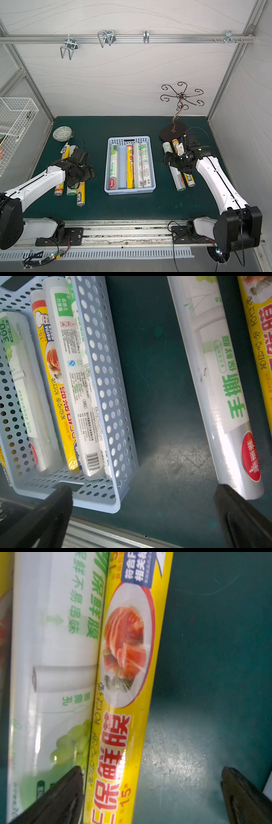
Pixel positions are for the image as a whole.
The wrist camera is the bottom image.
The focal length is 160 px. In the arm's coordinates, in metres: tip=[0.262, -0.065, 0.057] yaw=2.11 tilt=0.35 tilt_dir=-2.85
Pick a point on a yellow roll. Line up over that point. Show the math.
Yellow roll: pixel (127, 698)
Going straight down, the gripper lands at: (150, 740)
Gap right in the image ~ -0.017 m
Gap up in the image ~ 0.044 m
Image right, in the arm's axes = (cos(yaw), sin(yaw)) = (cos(2.11), sin(2.11)) = (-0.513, 0.858)
Image up, in the arm's axes = (-sin(yaw), cos(yaw)) = (-0.858, -0.513)
Move = gap right * image right + gap up * image up = -0.017 * (-0.513, 0.858) + 0.044 * (-0.858, -0.513) = (-0.029, -0.037) m
Goal = tip + move = (0.262, -0.065) + (-0.029, -0.037) = (0.233, -0.102) m
Distance to move = sqrt((-0.029)**2 + (-0.037)**2) = 0.047 m
Already lined up (within 0.02 m)? 0.047 >= 0.02, so no
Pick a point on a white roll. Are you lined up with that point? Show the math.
White roll: pixel (54, 648)
Going straight down, the gripper lands at: (150, 740)
Gap right in the image ~ -0.053 m
Gap up in the image ~ 0.070 m
Image right, in the arm's axes = (cos(yaw), sin(yaw)) = (cos(2.11), sin(2.11)) = (-0.513, 0.858)
Image up, in the arm's axes = (-sin(yaw), cos(yaw)) = (-0.858, -0.513)
Move = gap right * image right + gap up * image up = -0.053 * (-0.513, 0.858) + 0.070 * (-0.858, -0.513) = (-0.033, -0.081) m
Goal = tip + move = (0.262, -0.065) + (-0.033, -0.081) = (0.229, -0.146) m
Distance to move = sqrt((-0.033)**2 + (-0.081)**2) = 0.087 m
Lined up (within 0.02 m)? 0.087 >= 0.02, so no
